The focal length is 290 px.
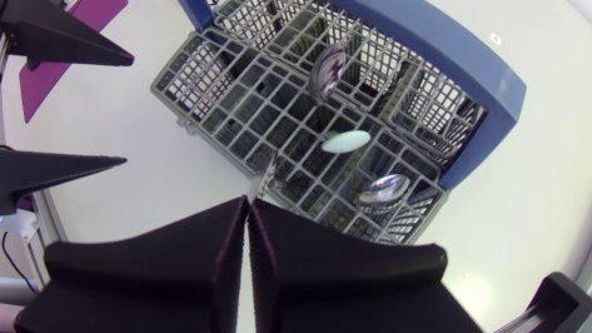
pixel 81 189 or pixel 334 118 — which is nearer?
pixel 334 118

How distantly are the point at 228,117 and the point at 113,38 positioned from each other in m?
0.406

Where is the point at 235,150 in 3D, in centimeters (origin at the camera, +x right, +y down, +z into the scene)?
(-3.8, -1.0, 17.6)

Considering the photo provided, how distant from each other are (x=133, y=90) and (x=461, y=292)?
48.5 cm

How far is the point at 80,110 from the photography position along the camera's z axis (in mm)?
366

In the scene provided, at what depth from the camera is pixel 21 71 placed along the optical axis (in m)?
0.453

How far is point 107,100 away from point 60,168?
332 millimetres

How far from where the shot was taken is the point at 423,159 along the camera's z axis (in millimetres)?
147

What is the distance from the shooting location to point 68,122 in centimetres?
36.6

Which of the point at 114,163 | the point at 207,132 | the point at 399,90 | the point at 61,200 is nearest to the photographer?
the point at 114,163

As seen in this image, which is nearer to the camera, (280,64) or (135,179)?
(280,64)

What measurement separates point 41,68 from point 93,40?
1.901ft

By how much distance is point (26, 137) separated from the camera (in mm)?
383

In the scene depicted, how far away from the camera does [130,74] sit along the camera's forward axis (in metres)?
0.364

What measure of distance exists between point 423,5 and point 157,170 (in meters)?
0.324

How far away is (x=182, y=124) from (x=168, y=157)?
14.9 centimetres

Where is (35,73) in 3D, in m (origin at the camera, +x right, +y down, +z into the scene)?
(-0.602, -0.200, 0.429)

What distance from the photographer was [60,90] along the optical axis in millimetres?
393

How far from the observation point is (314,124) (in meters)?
0.170

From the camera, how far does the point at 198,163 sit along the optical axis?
0.309m

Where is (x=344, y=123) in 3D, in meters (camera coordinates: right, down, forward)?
(0.029, -0.025, 0.167)

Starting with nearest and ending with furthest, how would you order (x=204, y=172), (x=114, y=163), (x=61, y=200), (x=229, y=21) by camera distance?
(x=114, y=163)
(x=229, y=21)
(x=204, y=172)
(x=61, y=200)

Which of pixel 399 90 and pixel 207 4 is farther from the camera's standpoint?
pixel 207 4
